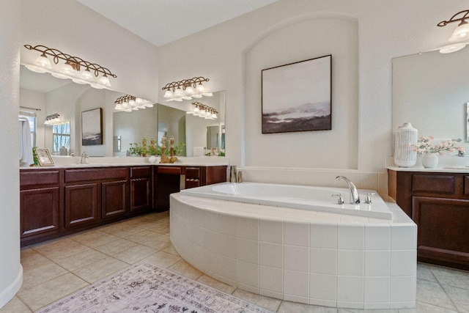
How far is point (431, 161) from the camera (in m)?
1.94
